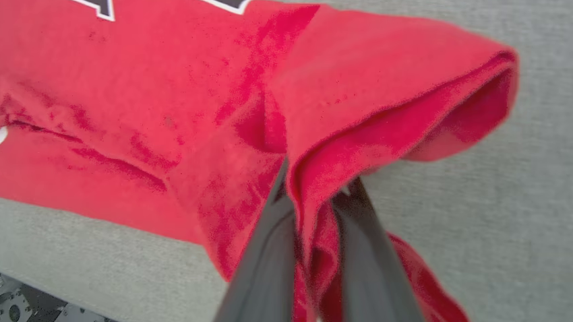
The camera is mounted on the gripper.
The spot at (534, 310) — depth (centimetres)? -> 13.6 cm
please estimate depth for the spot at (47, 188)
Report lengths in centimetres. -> 21.3 cm
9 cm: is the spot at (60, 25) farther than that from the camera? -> yep
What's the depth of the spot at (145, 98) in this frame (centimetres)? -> 19.1 cm
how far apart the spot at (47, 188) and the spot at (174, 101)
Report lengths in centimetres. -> 10.2 cm
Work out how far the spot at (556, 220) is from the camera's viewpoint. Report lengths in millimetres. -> 132 mm
